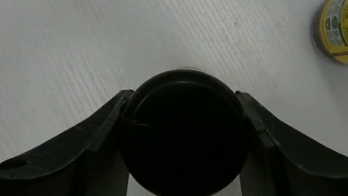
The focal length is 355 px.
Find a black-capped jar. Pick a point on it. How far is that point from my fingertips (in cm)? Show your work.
Where the fingertips would meet: at (183, 98), depth ≈ 14.9 cm
Black-capped jar: at (182, 141), depth ≈ 11.0 cm
Ahead = object depth - fingertip depth = 11.0 - 14.9 = -3.9 cm
Right of the fingertips ≈ 0.0 cm
Down from the fingertips ≈ 0.8 cm
Distance = √(ahead² + right² + down²) = √((-3.9)² + 0.0² + 0.8²) = 4.0 cm
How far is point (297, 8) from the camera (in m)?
0.214
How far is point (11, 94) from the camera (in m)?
0.214
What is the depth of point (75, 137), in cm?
9.4
